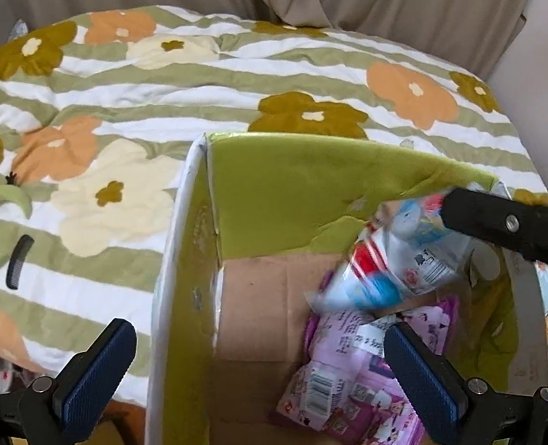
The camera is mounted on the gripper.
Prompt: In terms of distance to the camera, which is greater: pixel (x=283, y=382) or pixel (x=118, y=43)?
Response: pixel (x=118, y=43)

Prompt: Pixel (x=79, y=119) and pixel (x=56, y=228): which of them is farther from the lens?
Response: pixel (x=79, y=119)

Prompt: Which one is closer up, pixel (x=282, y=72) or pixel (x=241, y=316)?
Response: pixel (x=241, y=316)

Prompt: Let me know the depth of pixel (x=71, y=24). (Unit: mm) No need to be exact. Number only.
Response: 574

